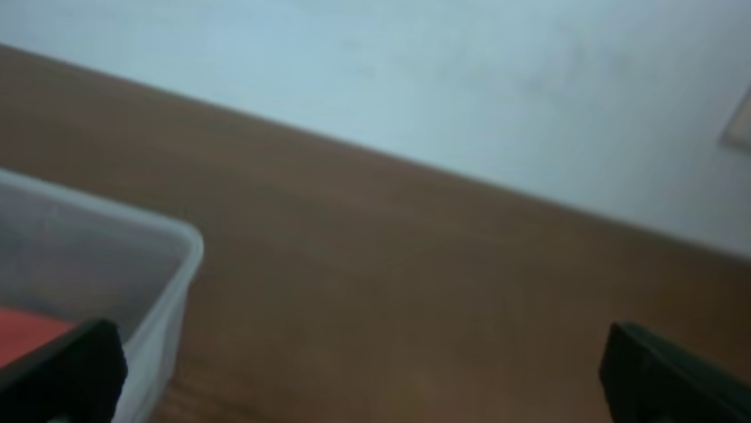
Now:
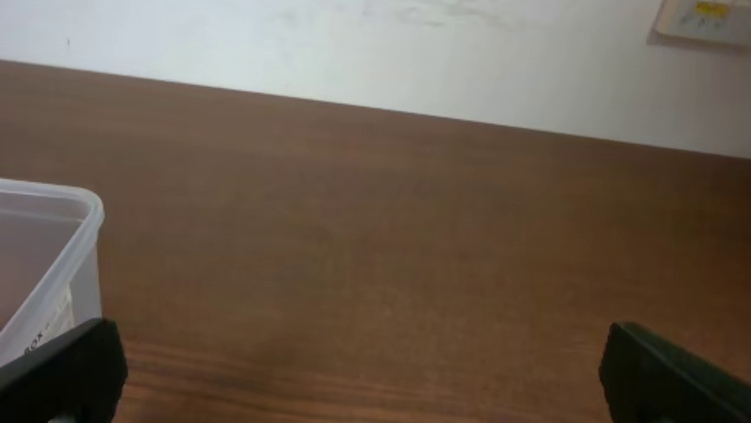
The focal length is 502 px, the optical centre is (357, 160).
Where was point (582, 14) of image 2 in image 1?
[653, 109]
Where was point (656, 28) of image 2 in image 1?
[729, 132]
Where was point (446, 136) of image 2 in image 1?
[501, 206]
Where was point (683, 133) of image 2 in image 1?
[742, 240]
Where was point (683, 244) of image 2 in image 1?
[734, 361]
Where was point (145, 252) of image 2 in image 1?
[212, 281]
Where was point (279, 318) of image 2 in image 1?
[331, 370]
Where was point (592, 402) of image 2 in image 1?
out of view
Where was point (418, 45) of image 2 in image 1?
[486, 114]
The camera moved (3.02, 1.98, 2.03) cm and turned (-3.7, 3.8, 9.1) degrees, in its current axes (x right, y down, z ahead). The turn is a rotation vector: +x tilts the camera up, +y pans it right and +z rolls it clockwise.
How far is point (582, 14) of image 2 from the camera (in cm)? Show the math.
In image 1: (653, 109)
Lens distortion: small
Without the rotation = (653, 109) rotated by (3.7, -3.8, -9.1) degrees = (599, 36)
Parallax in y = 36 − 14 = 22 px
Pixels from centre = 36 − 160 = -124 px
Depth = (focal length × move down − pixels from centre × move ahead) ÷ parallax = (502 × 1.98 − (-124) × 2.03) ÷ 22 = (993.96 − (-251.72)) ÷ 22 = 1245.68 ÷ 22 = 56.6 cm
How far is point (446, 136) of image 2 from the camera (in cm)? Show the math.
In image 1: (501, 206)
Lens distortion: small
Without the rotation = (501, 206) rotated by (3.7, -3.8, -9.1) degrees = (468, 153)
Parallax in x = 468 − 446 = 22 px
Pixels from centre = 468 − 357 = 111 px
Depth = (focal length × move right − pixels from centre × move ahead) ÷ parallax = (502 × 3.02 − 111 × 2.03) ÷ 22 = (1516.04 − 225.33) ÷ 22 = 1290.71 ÷ 22 = 58.7 cm
